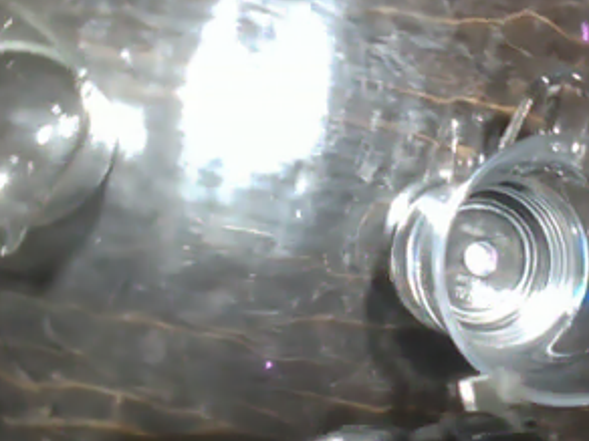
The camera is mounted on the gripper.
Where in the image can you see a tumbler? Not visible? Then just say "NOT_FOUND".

(x=555, y=266)

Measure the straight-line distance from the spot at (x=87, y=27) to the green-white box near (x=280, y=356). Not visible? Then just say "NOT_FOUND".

NOT_FOUND

